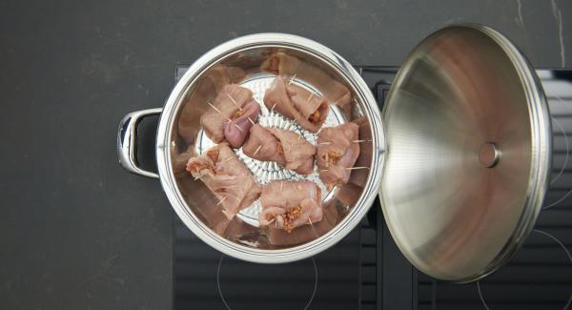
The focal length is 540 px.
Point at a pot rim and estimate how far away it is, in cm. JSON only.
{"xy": [174, 109], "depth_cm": 59.1}
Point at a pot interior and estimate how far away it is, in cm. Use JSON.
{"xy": [266, 172], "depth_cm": 68.9}
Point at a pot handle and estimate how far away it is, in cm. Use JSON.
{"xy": [132, 141], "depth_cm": 65.6}
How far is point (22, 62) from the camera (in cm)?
77.8
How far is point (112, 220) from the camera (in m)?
0.772
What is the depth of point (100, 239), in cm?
77.2
